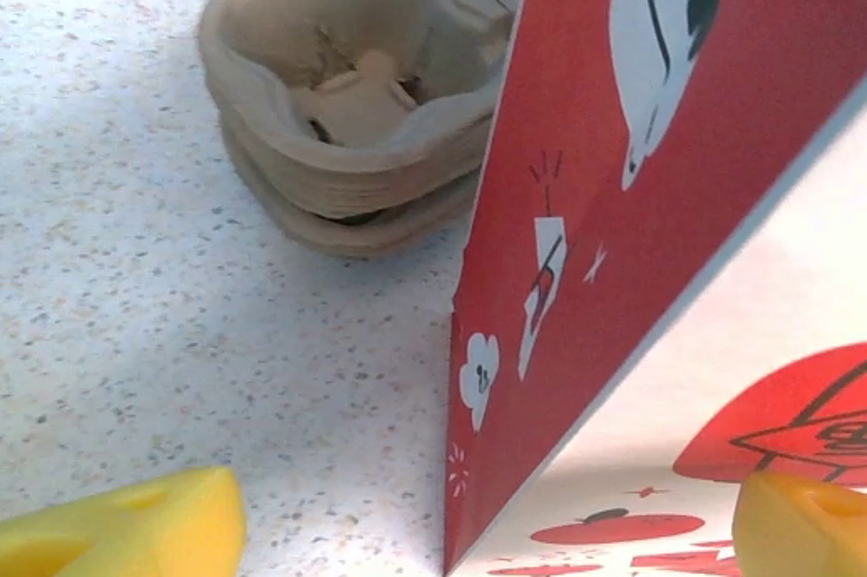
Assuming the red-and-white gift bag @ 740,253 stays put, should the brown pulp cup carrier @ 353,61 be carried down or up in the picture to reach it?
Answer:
Down
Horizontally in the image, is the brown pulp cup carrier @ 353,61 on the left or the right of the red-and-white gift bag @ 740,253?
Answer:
Left
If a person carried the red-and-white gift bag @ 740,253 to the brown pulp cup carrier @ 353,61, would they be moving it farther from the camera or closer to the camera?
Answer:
Farther
